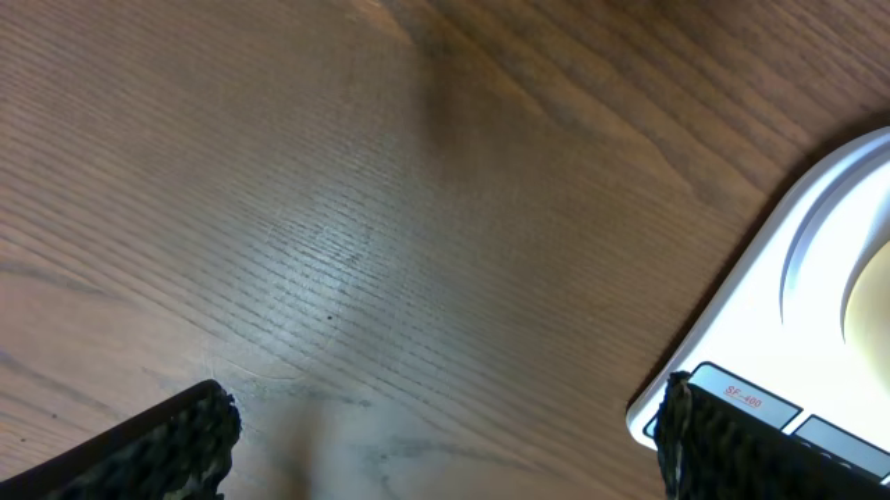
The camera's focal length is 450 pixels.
Measured from the fingertips, the scale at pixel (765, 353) is 0.21m away.
